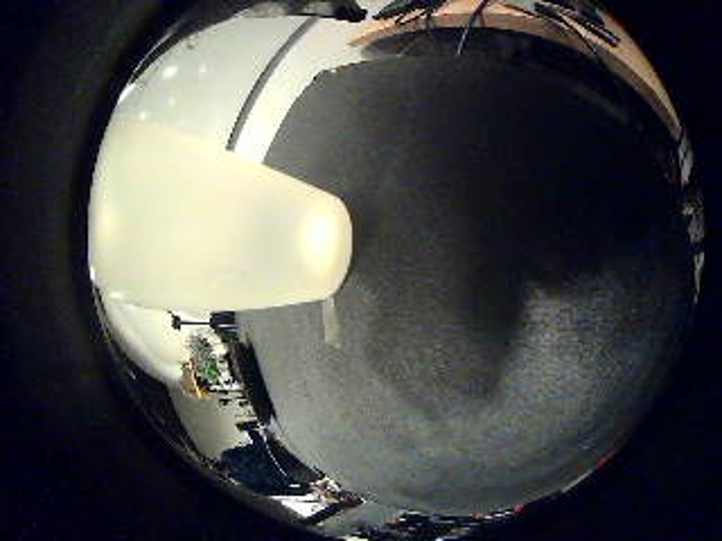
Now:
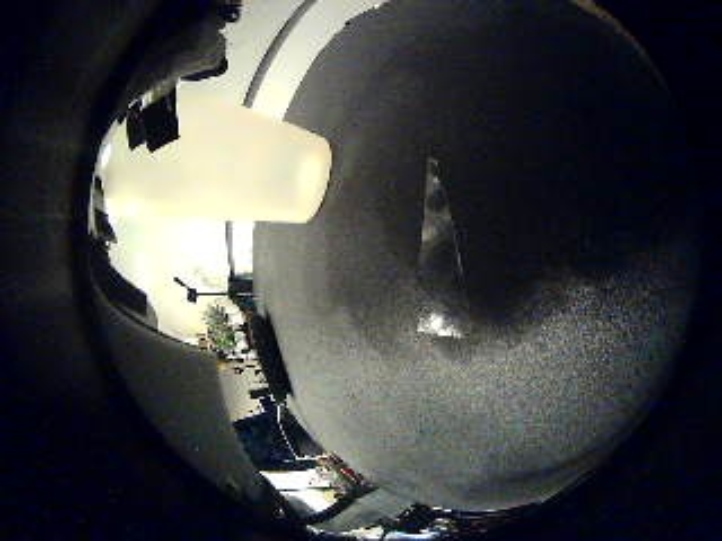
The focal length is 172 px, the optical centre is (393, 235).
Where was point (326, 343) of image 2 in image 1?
[289, 360]
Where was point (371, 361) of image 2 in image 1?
[310, 367]
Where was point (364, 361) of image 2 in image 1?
[307, 368]
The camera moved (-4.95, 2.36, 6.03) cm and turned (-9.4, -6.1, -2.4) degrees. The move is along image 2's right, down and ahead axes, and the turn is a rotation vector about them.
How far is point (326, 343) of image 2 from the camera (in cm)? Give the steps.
Match in image 1: (289, 360)
Lens distortion: too large to triangulate
Estimated depth ≈ 10.8 cm
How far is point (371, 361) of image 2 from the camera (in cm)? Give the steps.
Match in image 1: (310, 367)
Lens distortion: too large to triangulate
Estimated depth ≈ 7.4 cm
